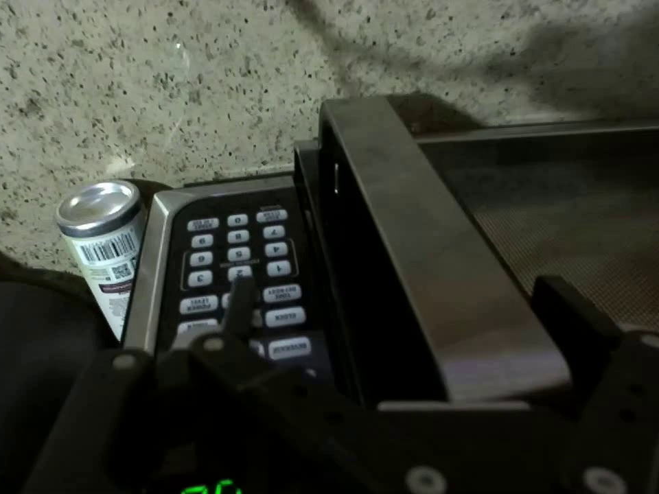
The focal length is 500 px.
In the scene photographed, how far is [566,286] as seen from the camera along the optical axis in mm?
153

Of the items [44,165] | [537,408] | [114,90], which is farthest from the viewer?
[44,165]

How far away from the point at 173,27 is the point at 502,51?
0.201 m

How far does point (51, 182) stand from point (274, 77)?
16.1cm

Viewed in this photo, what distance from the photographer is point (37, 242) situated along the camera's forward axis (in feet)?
1.137

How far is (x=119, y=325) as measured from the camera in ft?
1.117

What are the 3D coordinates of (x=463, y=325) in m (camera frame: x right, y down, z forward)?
(0.035, 0.021, 0.134)

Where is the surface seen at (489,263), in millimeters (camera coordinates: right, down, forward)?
(48, 5, 153)

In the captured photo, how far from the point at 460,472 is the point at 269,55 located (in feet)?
0.900

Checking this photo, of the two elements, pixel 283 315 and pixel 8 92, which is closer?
pixel 283 315

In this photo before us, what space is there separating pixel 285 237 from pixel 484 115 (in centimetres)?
17.7

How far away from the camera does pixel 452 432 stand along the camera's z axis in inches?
3.61

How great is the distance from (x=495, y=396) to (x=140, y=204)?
0.831 ft

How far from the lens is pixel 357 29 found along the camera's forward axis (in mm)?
299

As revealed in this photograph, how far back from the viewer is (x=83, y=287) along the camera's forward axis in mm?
375

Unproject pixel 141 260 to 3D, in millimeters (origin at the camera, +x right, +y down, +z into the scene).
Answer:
(-98, 7, 258)

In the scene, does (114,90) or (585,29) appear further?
(585,29)

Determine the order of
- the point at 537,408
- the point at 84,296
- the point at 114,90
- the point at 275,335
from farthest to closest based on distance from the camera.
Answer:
the point at 84,296 > the point at 114,90 > the point at 275,335 > the point at 537,408

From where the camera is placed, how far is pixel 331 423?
0.084 m

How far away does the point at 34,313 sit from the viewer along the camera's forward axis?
1.080 feet

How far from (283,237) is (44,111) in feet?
0.554

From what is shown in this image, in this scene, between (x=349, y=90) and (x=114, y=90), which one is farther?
(x=349, y=90)

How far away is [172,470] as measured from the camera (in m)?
0.163
